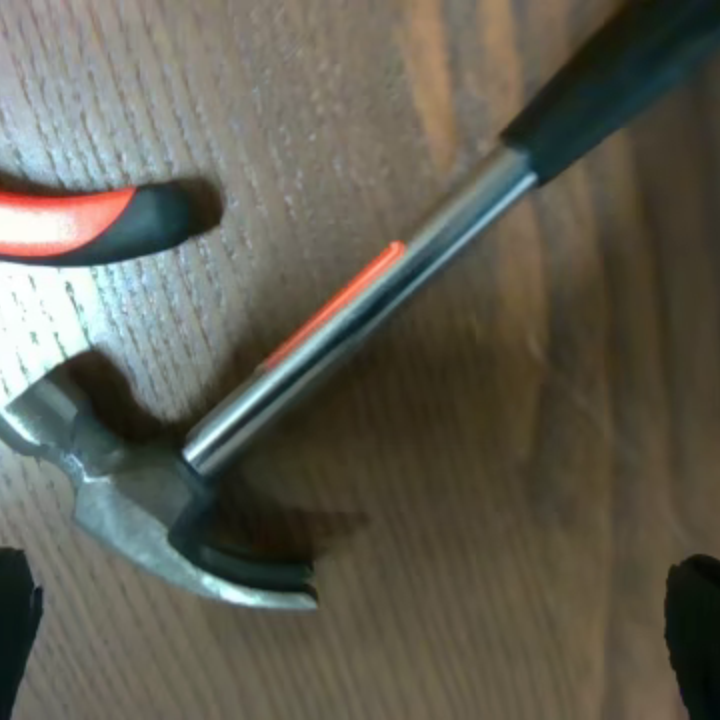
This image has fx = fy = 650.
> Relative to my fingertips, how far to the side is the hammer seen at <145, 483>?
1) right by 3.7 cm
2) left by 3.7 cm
2) left by 3.7 cm
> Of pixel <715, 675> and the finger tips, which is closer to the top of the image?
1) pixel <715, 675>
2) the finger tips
2) the finger tips
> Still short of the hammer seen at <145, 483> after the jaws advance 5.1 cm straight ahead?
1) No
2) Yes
1) No
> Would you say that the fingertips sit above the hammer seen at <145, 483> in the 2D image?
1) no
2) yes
1) no
